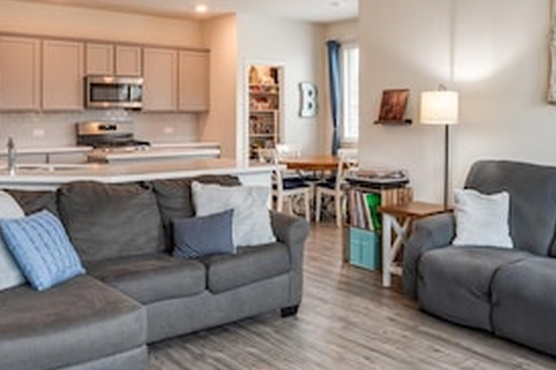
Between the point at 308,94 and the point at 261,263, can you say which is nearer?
the point at 261,263

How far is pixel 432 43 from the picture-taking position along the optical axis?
5069 millimetres

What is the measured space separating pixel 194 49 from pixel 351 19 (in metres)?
2.30

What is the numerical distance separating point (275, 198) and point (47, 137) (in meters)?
3.19

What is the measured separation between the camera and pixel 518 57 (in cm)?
439

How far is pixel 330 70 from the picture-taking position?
29.1 ft

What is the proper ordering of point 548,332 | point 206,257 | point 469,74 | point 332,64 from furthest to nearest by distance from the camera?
point 332,64 > point 469,74 > point 206,257 > point 548,332

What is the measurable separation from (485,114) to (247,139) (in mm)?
4313

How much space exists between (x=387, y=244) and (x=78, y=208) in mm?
2281

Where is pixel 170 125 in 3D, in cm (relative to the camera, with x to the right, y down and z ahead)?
(-151, -90, 903)

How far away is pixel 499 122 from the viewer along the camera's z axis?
457 centimetres

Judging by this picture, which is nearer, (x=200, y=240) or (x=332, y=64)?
(x=200, y=240)

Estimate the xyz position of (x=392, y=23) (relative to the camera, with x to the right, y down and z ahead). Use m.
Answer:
(1.07, -1.51, 5.44)

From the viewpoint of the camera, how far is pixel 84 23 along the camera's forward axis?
8.18 meters

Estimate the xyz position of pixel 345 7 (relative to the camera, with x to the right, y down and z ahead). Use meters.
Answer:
(0.91, -2.34, 7.73)

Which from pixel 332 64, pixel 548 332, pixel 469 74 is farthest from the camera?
pixel 332 64

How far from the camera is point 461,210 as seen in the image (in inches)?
163

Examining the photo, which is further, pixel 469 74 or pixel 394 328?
pixel 469 74

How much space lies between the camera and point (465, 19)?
476 cm

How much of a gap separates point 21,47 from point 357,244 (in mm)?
4764

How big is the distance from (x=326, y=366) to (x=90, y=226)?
1.63 meters

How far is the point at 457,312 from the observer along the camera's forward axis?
3.78 m

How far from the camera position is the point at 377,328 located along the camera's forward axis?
12.8ft
